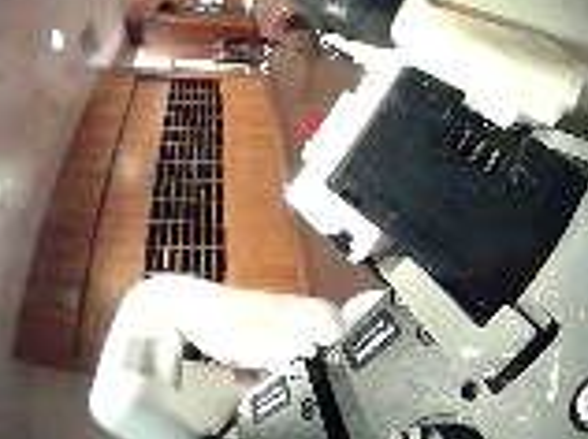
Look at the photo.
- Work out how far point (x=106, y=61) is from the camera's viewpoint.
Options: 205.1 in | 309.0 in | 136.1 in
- 136.1 in
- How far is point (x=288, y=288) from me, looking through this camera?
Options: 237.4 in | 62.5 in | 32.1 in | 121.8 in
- 121.8 in
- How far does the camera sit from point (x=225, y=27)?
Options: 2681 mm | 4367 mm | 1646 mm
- 4367 mm
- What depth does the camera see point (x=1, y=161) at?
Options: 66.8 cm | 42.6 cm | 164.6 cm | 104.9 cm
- 164.6 cm
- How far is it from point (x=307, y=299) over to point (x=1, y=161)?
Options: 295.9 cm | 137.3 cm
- 295.9 cm
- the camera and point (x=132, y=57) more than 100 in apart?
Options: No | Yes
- Yes
